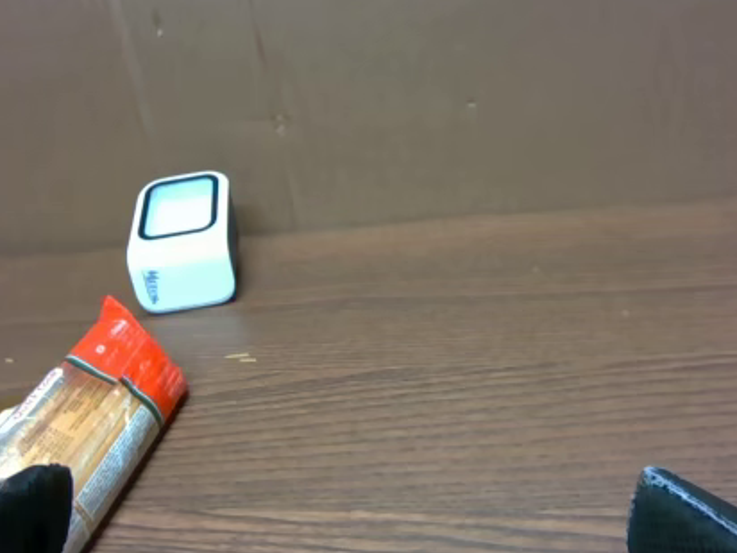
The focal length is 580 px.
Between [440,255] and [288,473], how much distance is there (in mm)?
282

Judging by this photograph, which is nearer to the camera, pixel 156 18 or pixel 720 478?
pixel 720 478

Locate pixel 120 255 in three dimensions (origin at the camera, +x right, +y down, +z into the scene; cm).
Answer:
(-28.5, -2.5, 65.5)

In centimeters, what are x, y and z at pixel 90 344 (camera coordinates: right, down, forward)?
(-17.8, 4.3, 36.3)

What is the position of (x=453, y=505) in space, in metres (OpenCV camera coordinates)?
(0.043, 0.118, 0.297)

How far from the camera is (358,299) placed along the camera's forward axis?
498 millimetres

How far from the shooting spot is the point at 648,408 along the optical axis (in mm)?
343

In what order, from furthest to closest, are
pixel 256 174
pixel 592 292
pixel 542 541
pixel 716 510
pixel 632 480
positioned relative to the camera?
1. pixel 256 174
2. pixel 592 292
3. pixel 632 480
4. pixel 542 541
5. pixel 716 510

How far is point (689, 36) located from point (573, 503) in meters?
0.438

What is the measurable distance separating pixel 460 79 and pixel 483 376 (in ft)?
1.006

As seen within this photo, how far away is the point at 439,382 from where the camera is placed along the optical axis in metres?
0.387

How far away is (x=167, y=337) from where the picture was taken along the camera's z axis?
1.582 feet

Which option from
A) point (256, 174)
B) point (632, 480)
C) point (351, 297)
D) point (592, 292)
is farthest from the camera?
point (256, 174)

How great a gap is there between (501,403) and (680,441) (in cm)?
9.8

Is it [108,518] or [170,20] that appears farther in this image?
[170,20]

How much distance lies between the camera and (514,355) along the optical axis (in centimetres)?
40.3

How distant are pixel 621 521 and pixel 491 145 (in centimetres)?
39.3

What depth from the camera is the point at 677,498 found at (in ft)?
0.271

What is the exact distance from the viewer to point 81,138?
24.64 inches

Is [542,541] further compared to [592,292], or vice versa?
[592,292]

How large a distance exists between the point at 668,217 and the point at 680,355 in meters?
0.225

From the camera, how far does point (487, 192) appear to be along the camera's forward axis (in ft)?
1.994

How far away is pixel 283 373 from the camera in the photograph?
41.8cm
